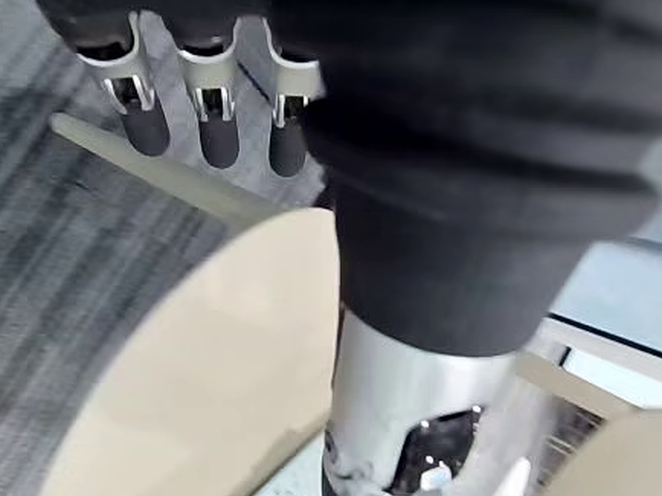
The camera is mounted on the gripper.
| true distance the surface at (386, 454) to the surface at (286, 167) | 141 mm |
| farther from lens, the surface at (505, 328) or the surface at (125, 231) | the surface at (125, 231) |
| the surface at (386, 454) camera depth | 73 mm |
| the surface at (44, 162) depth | 519 mm |
